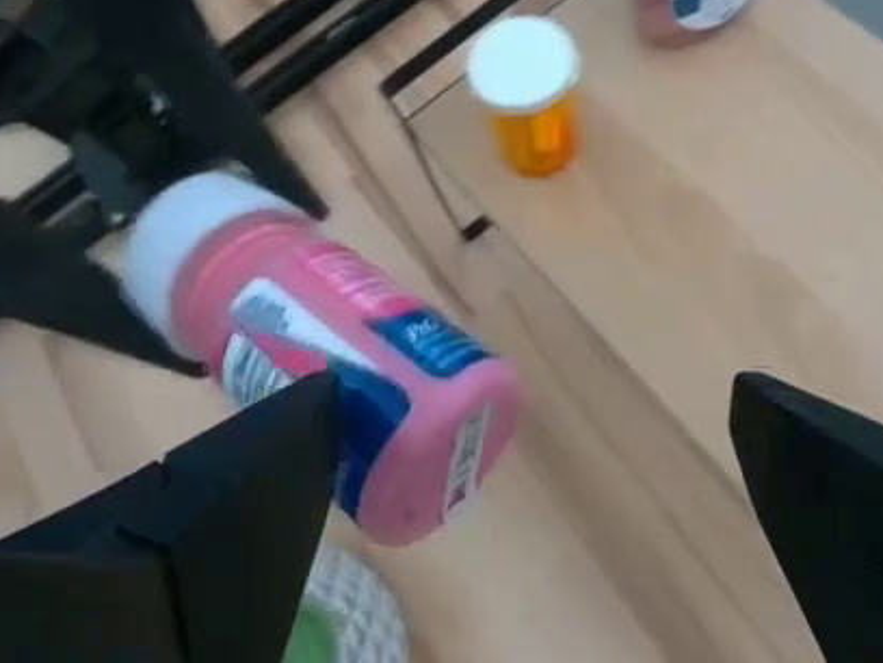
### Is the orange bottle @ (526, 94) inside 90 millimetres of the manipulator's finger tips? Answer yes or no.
no

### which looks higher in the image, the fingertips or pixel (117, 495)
the fingertips

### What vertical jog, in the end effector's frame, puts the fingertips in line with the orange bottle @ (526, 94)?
25 millimetres up

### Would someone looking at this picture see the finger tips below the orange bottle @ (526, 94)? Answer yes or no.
yes

